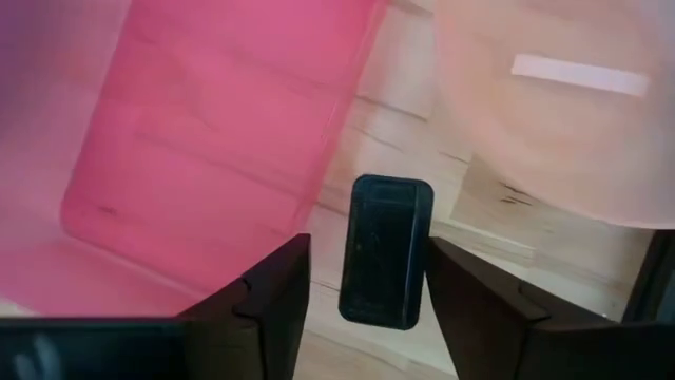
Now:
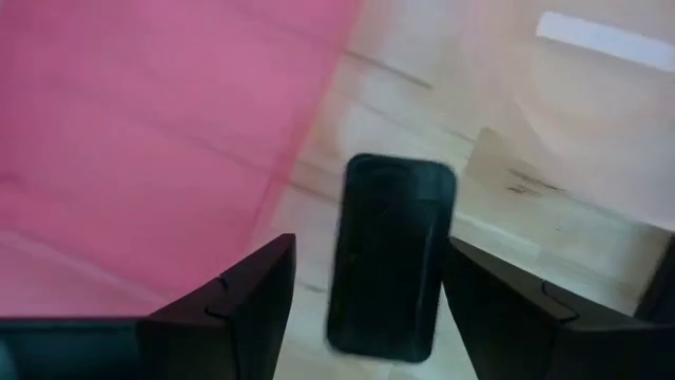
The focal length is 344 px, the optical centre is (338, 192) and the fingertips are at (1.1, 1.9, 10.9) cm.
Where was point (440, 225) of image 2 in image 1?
[422, 226]
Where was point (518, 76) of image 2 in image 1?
[499, 107]
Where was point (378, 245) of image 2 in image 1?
[375, 239]
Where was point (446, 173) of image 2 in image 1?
[426, 187]
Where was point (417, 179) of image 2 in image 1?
[402, 192]
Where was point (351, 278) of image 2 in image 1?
[355, 262]
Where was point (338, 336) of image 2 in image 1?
[347, 307]
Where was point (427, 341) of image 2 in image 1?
[414, 312]
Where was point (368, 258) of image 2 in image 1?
[369, 252]
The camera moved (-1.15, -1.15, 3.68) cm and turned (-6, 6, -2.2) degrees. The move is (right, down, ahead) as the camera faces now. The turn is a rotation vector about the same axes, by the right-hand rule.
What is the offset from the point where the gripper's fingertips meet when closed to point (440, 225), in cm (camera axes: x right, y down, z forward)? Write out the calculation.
Match in image 1: (422, 226)
Lens distortion: small
With the camera's turn undone = (422, 226) rotated by (6, -6, 2.2) degrees = (384, 192)
Parallax in x = 384 - 440 = -56 px
Pixels from centre = 384 - 338 = 46 px
Depth = (focal length · move right - pixels from centre · move ahead) / parallax = (344 · (-1.15) - 46 · 3.68) / (-56) = (-395.6 - 169.28) / (-56) = -564.88 / (-56) = 10.1 cm
Right of the camera = (x - centre x) · depth / focal length = (440 - 338) · 10.1 / 344 = 3.0 cm
Down from the camera = (y - centre y) · depth / focal length = (225 - 192) · 10.1 / 344 = 1.0 cm
Offset = (right, down, depth) - fingertips = (3.0, 1.0, 10.1) - (1.1, 1.9, 10.9) = (1.9, -0.9, -0.8) cm
Between the fingers? maybe
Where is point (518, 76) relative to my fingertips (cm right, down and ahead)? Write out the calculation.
Match in image 1: (499, 107)
Lens distortion: small
With the camera's turn undone = (499, 107) rotated by (6, -6, 2.2) degrees = (465, 78)
Parallax in x = 465 - 518 = -53 px
Pixels from centre = 465 - 338 = 127 px
Depth = (focal length · move right - pixels from centre · move ahead) / parallax = (344 · (-1.15) - 127 · 3.68) / (-53) = (-395.6 - 467.36) / (-53) = -862.96 / (-53) = 16.3 cm
Right of the camera = (x - centre x) · depth / focal length = (518 - 338) · 16.3 / 344 = 8.5 cm
Down from the camera = (y - centre y) · depth / focal length = (76 - 192) · 16.3 / 344 = -5.5 cm
Offset = (right, down, depth) - fingertips = (8.5, -5.5, 16.3) - (1.1, 1.9, 10.9) = (7.4, -7.4, 5.4) cm
Between the fingers? no
